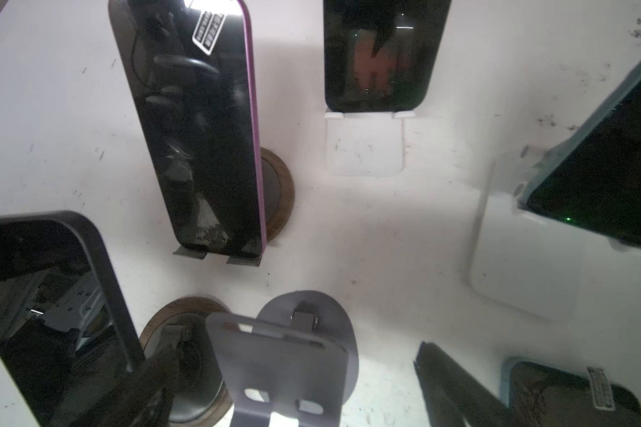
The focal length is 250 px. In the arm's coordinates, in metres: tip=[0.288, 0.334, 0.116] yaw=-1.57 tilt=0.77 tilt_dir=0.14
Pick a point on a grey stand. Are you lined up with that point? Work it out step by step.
Grey stand: pixel (287, 361)
Going straight down, the gripper lands at: (301, 356)
Gap right in the image ~ -0.006 m
Gap up in the image ~ -0.003 m
Image right, in the arm's axes = (cos(yaw), sin(yaw)) = (cos(-1.57), sin(-1.57)) = (0.001, -1.000)
Image up, in the arm's axes = (-sin(yaw), cos(yaw)) = (1.000, 0.001)
Move = gap right * image right + gap up * image up = -0.006 * (0.001, -1.000) + (-0.003) * (1.000, 0.001) = (-0.003, 0.006) m
Goal = tip + move = (0.288, 0.334) + (-0.003, 0.006) = (0.285, 0.340) m
Distance to move = sqrt((-0.003)**2 + 0.006**2) = 0.007 m
Lined up (within 0.02 m)? 0.007 < 0.02, so yes
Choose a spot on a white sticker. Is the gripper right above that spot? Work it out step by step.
White sticker: pixel (210, 25)
Going straight down, the gripper lands at: (301, 356)
Gap right in the image ~ -0.039 m
Gap up in the image ~ 0.133 m
Image right, in the arm's axes = (cos(yaw), sin(yaw)) = (cos(-1.57), sin(-1.57)) = (0.001, -1.000)
Image up, in the arm's axes = (-sin(yaw), cos(yaw)) = (1.000, 0.001)
Move = gap right * image right + gap up * image up = -0.039 * (0.001, -1.000) + 0.133 * (1.000, 0.001) = (0.133, 0.039) m
Goal = tip + move = (0.288, 0.334) + (0.133, 0.039) = (0.421, 0.373) m
Distance to move = sqrt(0.133**2 + 0.039**2) = 0.139 m
Lined up (within 0.02 m)? 0.139 >= 0.02, so no
